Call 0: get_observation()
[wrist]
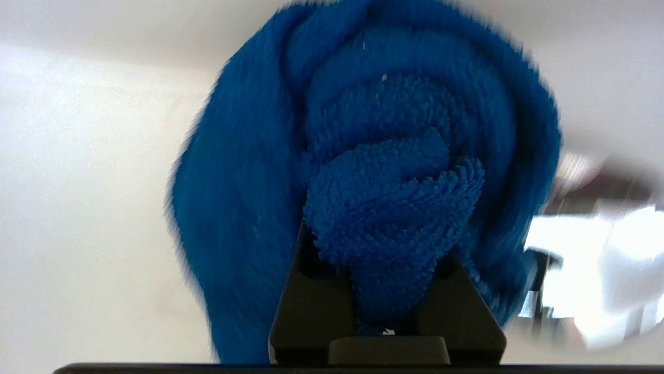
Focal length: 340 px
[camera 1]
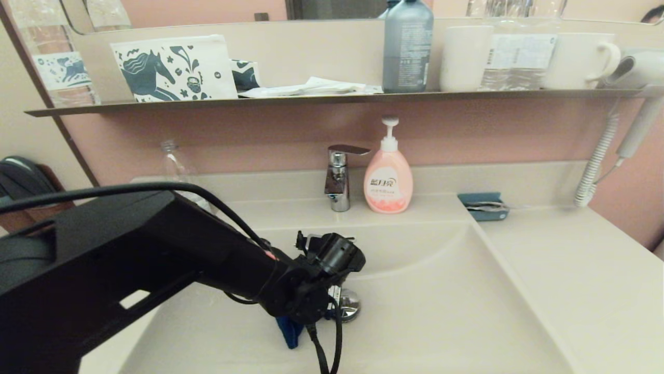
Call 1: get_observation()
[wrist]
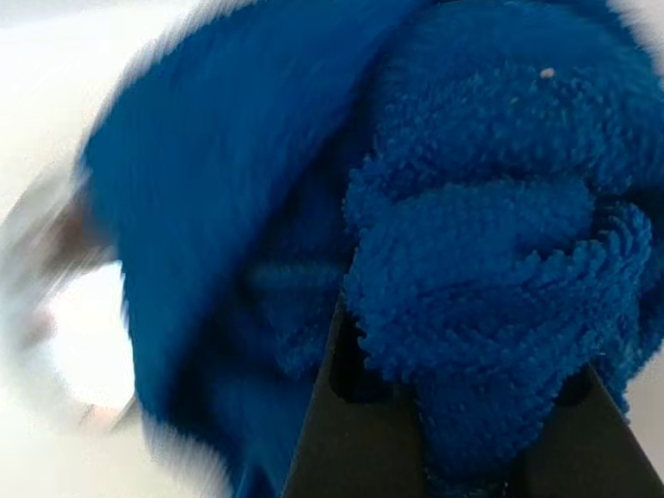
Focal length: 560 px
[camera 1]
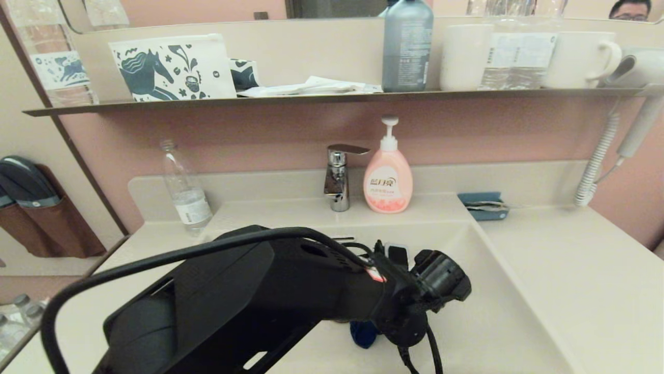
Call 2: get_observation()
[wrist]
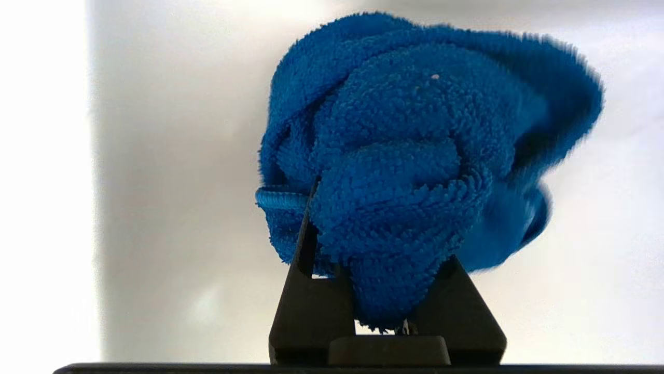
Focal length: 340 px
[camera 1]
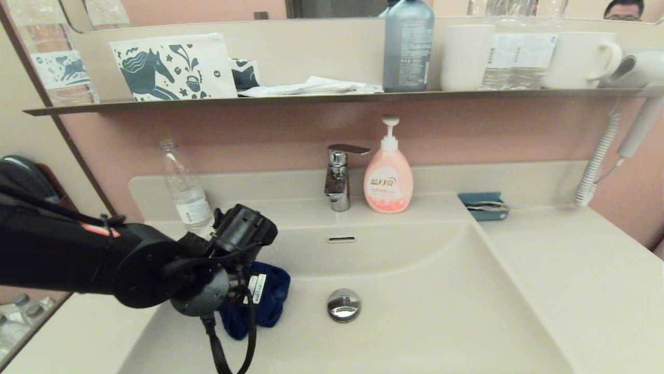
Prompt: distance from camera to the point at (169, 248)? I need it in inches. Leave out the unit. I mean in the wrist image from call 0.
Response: 6.7

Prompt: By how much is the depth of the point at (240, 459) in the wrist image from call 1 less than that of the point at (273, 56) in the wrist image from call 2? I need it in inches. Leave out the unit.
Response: 2.9

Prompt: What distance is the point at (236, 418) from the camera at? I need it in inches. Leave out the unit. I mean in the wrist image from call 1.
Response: 4.9

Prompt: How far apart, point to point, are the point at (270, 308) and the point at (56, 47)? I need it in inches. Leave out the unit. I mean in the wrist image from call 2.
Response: 7.3

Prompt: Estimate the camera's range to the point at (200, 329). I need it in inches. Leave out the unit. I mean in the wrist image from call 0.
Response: 6.7

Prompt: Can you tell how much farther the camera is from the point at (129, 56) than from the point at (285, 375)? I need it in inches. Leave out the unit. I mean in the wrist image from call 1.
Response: 1.6

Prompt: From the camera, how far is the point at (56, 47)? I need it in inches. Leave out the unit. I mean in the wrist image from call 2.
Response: 7.2

